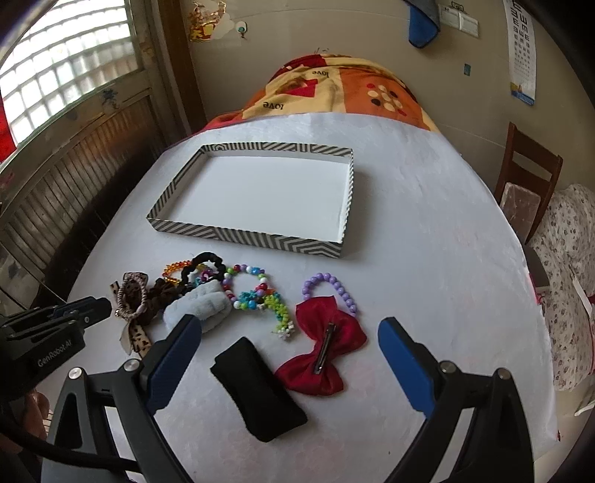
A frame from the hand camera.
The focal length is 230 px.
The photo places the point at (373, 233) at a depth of 32 centimeters.
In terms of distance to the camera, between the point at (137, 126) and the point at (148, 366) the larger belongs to the point at (137, 126).
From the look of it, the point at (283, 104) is 50 centimeters from the camera.
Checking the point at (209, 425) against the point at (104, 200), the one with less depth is the point at (209, 425).
